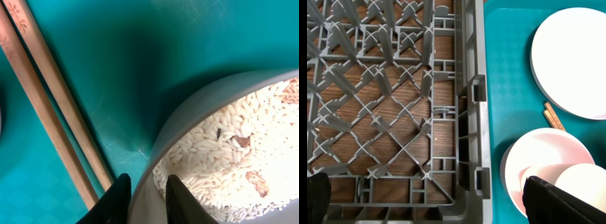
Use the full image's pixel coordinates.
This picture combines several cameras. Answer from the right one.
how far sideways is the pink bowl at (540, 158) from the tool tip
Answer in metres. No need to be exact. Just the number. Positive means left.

-0.15

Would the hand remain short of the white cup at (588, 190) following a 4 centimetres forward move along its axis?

Yes.

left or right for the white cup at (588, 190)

right

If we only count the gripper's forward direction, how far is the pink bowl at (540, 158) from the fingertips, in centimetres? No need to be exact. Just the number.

14

